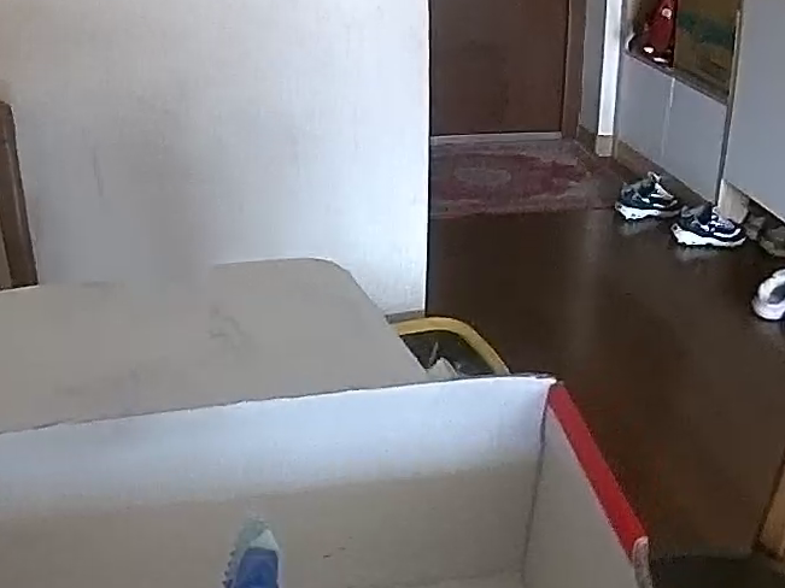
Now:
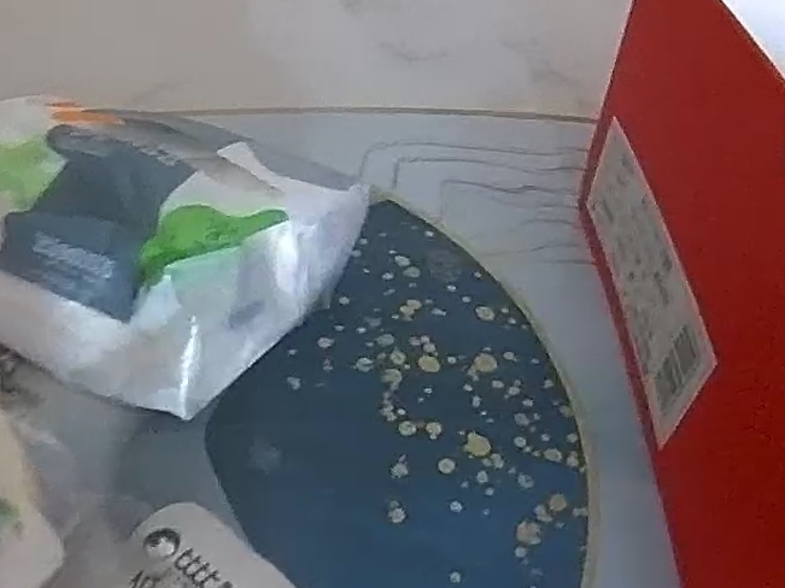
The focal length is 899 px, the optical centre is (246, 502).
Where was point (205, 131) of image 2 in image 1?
out of view
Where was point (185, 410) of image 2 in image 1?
out of view
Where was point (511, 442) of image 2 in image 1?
out of view
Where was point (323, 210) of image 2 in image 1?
out of view
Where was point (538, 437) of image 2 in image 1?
out of view
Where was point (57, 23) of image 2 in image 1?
out of view
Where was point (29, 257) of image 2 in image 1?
out of view
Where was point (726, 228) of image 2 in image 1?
out of view
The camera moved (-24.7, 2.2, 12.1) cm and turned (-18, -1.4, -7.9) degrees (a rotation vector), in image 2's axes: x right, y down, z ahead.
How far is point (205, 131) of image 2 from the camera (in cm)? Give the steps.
Match in image 1: out of view, so can't triangulate
Depth ≈ 23.8 cm
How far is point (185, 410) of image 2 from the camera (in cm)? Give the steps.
Match in image 1: out of view, so can't triangulate
Depth ≈ 22.3 cm
